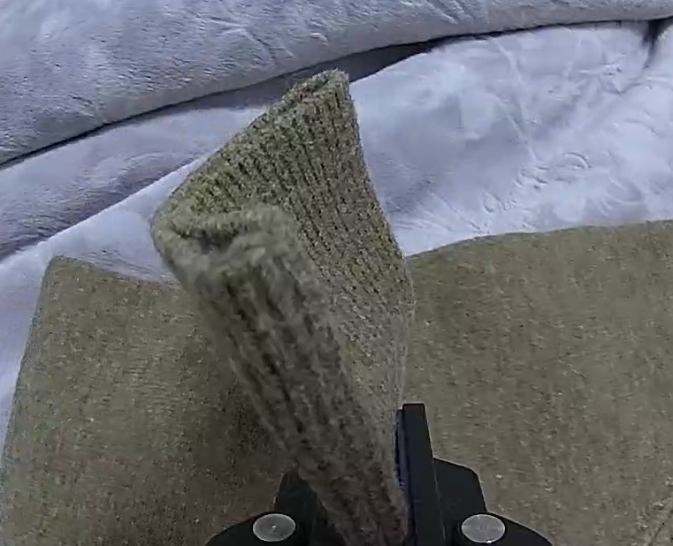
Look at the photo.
The distance from the camera to point [366, 496] is 7.1 cm.
Relative to the camera, point [531, 30] is deeper than the sleeve seen at [288, 279] by 19.7 cm.
Behind point [552, 428], at a greater camera distance, sits point [238, 1], by 4.7 cm.
From the look of it, point [30, 140] is 21.0 cm from the camera.
